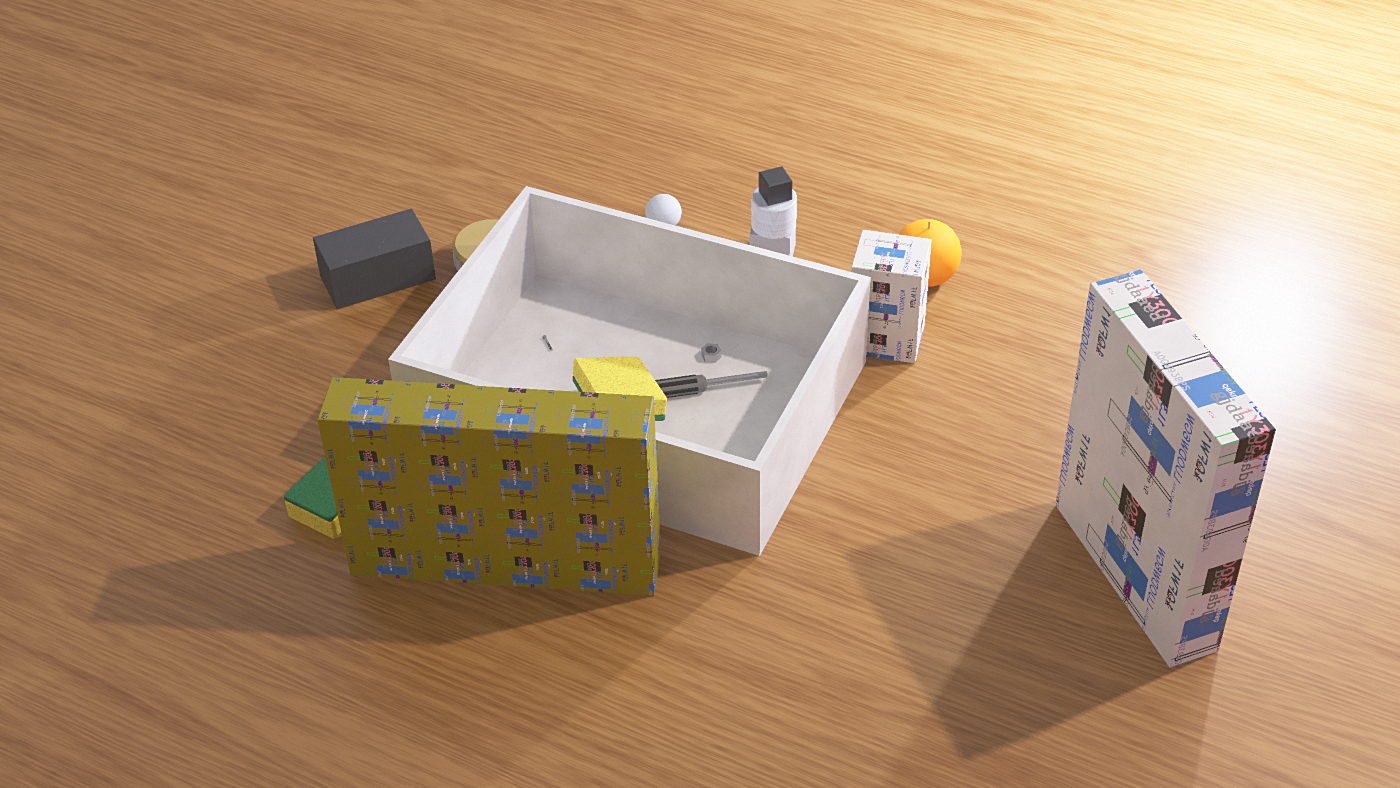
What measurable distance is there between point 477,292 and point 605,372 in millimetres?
177

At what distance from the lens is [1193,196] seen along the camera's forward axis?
7.667ft

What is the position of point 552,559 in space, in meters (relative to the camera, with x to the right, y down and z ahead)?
(-0.140, 0.157, 1.889)

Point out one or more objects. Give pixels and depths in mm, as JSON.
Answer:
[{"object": "nut", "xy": [713, 350], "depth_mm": 2151}, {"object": "cube", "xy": [775, 185], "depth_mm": 2181}]

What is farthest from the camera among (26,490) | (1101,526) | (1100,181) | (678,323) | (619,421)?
(1100,181)

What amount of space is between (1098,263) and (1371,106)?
1.565ft

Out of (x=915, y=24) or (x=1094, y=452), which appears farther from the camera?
(x=915, y=24)

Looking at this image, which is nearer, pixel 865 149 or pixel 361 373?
pixel 361 373

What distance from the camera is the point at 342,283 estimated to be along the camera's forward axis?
219.8cm

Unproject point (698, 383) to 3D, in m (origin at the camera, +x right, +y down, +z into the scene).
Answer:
(-0.002, -0.011, 2.095)

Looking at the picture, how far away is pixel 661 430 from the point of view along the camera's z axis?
2.07 metres

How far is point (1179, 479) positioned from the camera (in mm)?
1722

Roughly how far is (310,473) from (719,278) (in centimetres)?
48.0

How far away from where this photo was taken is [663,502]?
1953mm

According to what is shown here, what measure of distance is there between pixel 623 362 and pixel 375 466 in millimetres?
346

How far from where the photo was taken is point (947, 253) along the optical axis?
2.18 m

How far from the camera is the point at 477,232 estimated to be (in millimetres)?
2257

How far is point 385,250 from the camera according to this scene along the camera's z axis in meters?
2.20
